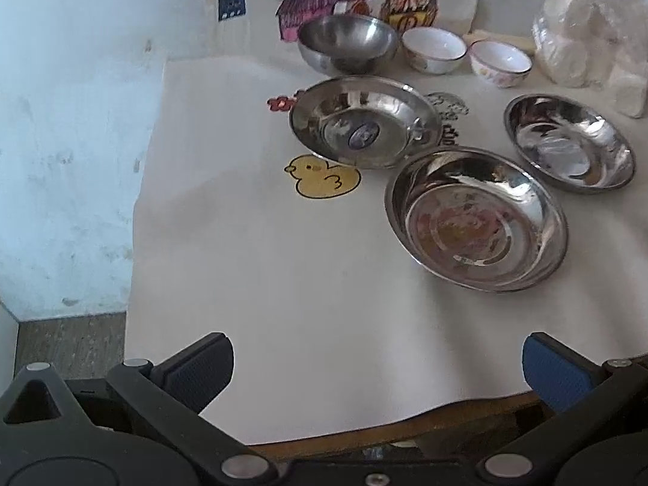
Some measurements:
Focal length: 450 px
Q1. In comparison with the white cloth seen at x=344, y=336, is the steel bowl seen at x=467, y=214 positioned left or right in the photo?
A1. right

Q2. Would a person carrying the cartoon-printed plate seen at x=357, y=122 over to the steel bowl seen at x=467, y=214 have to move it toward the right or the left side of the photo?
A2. right

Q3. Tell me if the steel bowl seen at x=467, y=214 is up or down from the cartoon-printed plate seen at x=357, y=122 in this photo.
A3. down

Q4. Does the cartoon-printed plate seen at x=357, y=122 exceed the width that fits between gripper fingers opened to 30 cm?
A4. no

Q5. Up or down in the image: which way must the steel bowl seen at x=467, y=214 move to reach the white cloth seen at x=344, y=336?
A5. down

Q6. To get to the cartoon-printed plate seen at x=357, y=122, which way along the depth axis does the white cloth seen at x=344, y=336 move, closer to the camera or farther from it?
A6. farther

